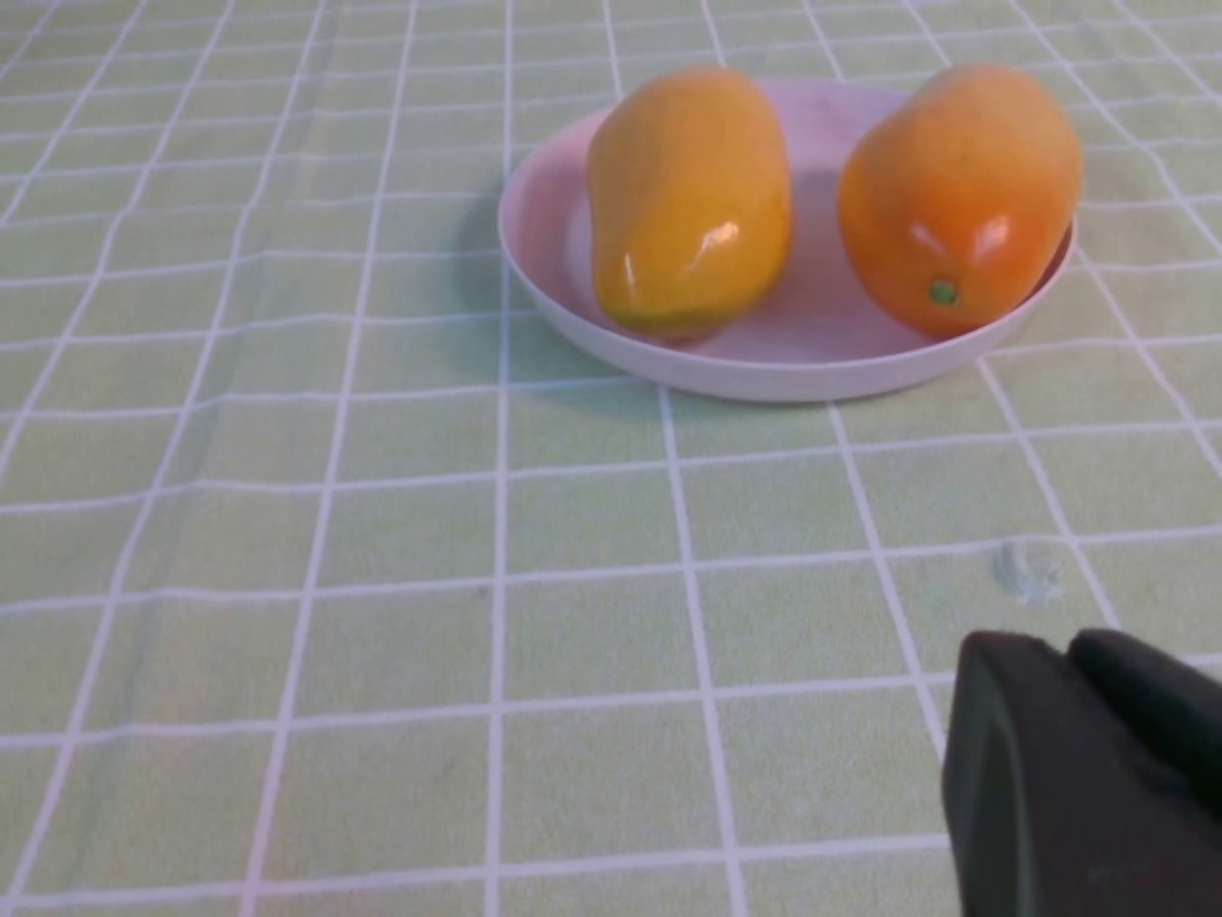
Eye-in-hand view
The real width of the mango near (684, 161) is roughly 60 mm.
The scene depth at the mango near (684, 161) is 341 mm.
